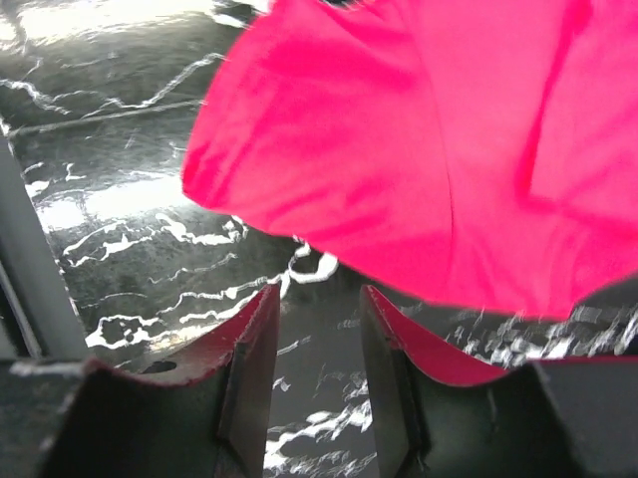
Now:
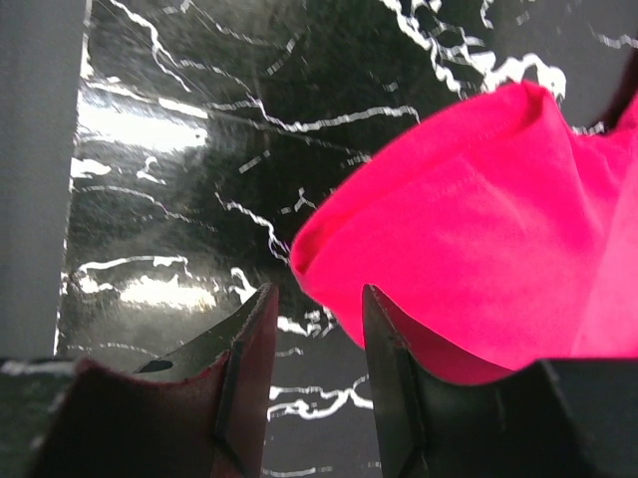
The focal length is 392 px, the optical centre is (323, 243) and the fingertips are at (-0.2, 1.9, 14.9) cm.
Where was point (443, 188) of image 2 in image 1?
[264, 96]
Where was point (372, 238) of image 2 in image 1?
[234, 152]
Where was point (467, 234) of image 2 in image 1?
[305, 120]
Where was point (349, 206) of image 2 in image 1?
[205, 138]
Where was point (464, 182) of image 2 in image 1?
[276, 84]
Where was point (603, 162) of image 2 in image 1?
[375, 18]
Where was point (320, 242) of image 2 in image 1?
[199, 171]
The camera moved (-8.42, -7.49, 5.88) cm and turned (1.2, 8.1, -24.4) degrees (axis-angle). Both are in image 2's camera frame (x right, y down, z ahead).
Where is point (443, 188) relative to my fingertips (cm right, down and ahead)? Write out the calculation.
Same point in image 1: (264, 96)
Lens distortion: small
With the camera's turn undone = (264, 96) rotated by (-1.2, -8.1, 24.4) degrees = (274, 79)
Disparity in x = 274 − 443 = -169 px
Pixels from centre = 274 − 323 = -49 px
Depth = (focal length × move right − pixels from centre × move ahead) ÷ disparity = (392 × (-8.42) − (-49) × 5.88) ÷ (-169) = (-3300.64 − (-288.12)) ÷ (-169) = -3012.52 ÷ (-169) = 17.8 cm
Right of the camera = (x − centre x) × depth ÷ focal length = (443 − 323) × 17.8 ÷ 392 = 5.4 cm
Down from the camera = (y − centre y) × depth ÷ focal length = (188 − 243) × 17.8 ÷ 392 = -2.5 cm
Offset = (right, down, depth) − fingertips = (5.4, -2.5, 17.8) − (-0.2, 1.9, 14.9) = (5.6, -4.4, 2.9) cm
Between the fingers? no
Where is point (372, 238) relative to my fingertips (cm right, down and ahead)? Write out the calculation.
Same point in image 1: (234, 152)
Lens distortion: small
With the camera's turn undone = (234, 152) rotated by (-1.2, -8.1, 24.4) degrees = (222, 116)
Disparity in x = 222 − 372 = -150 px
Pixels from centre = 222 − 323 = -101 px
Depth = (focal length × move right − pixels from centre × move ahead) ÷ disparity = (392 × (-8.42) − (-101) × 5.88) ÷ (-150) = (-3300.64 − (-593.88)) ÷ (-150) = -2706.76 ÷ (-150) = 18.0 cm
Right of the camera = (x − centre x) × depth ÷ focal length = (372 − 323) × 18.0 ÷ 392 = 2.2 cm
Down from the camera = (y − centre y) × depth ÷ focal length = (238 − 243) × 18.0 ÷ 392 = -0.2 cm
Offset = (right, down, depth) − fingertips = (2.2, -0.2, 18.0) − (-0.2, 1.9, 14.9) = (2.4, -2.1, 3.1) cm
Between the fingers? no
